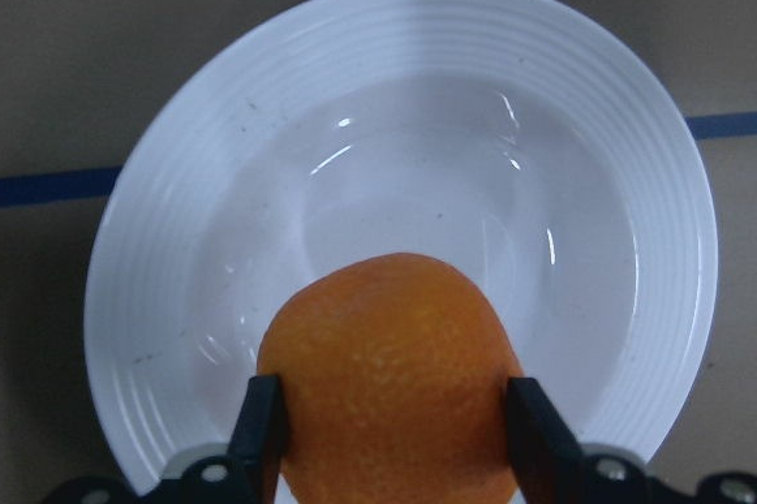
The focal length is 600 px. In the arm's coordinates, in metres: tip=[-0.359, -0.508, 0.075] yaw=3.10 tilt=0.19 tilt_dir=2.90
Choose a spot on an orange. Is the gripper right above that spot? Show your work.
Orange: at (390, 353)
Spot straight below the gripper: (390, 410)
Gap right in the picture ≈ -0.003 m
Gap up in the picture ≈ 0.021 m
Picture right, in the arm's axes = (cos(yaw), sin(yaw)) = (cos(3.10), sin(3.10)) = (-0.999, 0.042)
Picture up, in the arm's axes = (-sin(yaw), cos(yaw)) = (-0.042, -0.999)
Move = gap right * picture right + gap up * picture up = -0.003 * (-0.999, 0.042) + 0.021 * (-0.042, -0.999) = (0.002, -0.021) m
New position = tip + move = (-0.359, -0.508) + (0.002, -0.021) = (-0.357, -0.529) m
Length of the move = sqrt(0.002^2 + (-0.021)^2) = 0.021 m
Lined up (within 0.02 m)? 0.021 >= 0.02, so no
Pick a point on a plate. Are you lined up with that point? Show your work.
Plate: at (451, 119)
Spot straight below the gripper: (390, 410)
Gap right in the picture ≈ 0.037 m
Gap up in the picture ≈ 0.075 m
Picture right, in the arm's axes = (cos(yaw), sin(yaw)) = (cos(3.10), sin(3.10)) = (-0.999, 0.042)
Picture up, in the arm's axes = (-sin(yaw), cos(yaw)) = (-0.042, -0.999)
Move = gap right * picture right + gap up * picture up = 0.037 * (-0.999, 0.042) + 0.075 * (-0.042, -0.999) = (-0.040, -0.073) m
New position = tip + move = (-0.359, -0.508) + (-0.040, -0.073) = (-0.399, -0.581) m
Length of the move = sqrt((-0.040)^2 + (-0.073)^2) = 0.083 m
Lined up (within 0.02 m)? 0.083 >= 0.02, so no
